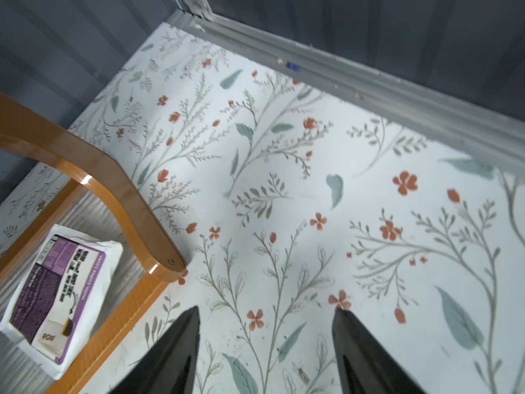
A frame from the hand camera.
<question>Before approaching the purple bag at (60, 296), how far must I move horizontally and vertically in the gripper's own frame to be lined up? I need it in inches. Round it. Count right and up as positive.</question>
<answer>(-7, -3)</answer>
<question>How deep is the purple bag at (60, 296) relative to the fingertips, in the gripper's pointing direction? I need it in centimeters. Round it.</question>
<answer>7</answer>
